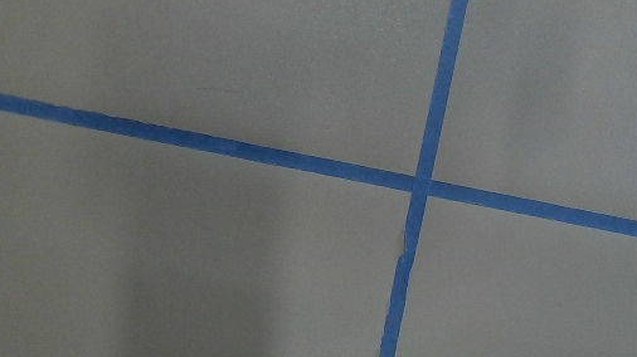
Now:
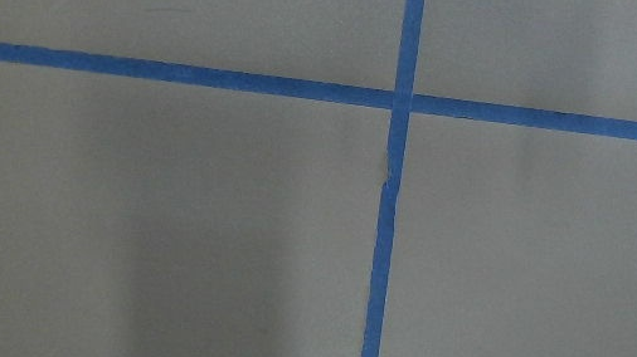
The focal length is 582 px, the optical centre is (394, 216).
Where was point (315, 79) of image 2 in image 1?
[345, 161]
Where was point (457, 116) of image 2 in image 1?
[469, 202]
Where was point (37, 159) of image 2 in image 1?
[82, 213]
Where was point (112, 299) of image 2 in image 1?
[139, 348]
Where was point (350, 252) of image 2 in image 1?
[364, 317]
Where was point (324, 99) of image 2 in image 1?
[351, 179]
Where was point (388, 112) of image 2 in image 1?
[408, 194]
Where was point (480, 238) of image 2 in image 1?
[481, 312]
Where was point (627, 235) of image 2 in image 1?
[612, 318]
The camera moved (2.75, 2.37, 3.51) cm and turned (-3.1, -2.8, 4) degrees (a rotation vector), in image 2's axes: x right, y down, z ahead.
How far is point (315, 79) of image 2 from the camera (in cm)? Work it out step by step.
In image 1: (345, 161)
Lens distortion: small
Without the rotation = (345, 161) rotated by (3.1, 2.8, -4) degrees = (368, 132)
Parallax in x = 368 - 315 = 53 px
Pixels from centre = 368 - 394 = -26 px
Depth = (focal length * move right - pixels from centre * move ahead) / parallax = (582 * 2.75 - (-26) * 3.51) / 53 = (1600.5 - (-91.26)) / 53 = 1691.76 / 53 = 31.9 cm
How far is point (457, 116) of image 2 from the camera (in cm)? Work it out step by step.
In image 1: (469, 202)
Lens distortion: small
Without the rotation = (469, 202) rotated by (3.1, 2.8, -4) degrees = (496, 164)
Parallax in y = 164 - 116 = 48 px
Pixels from centre = 164 - 216 = -52 px
Depth = (focal length * move down - pixels from centre * move ahead) / parallax = (582 * 2.37 - (-52) * 3.51) / 48 = (1379.34 - (-182.52)) / 48 = 1561.86 / 48 = 32.5 cm
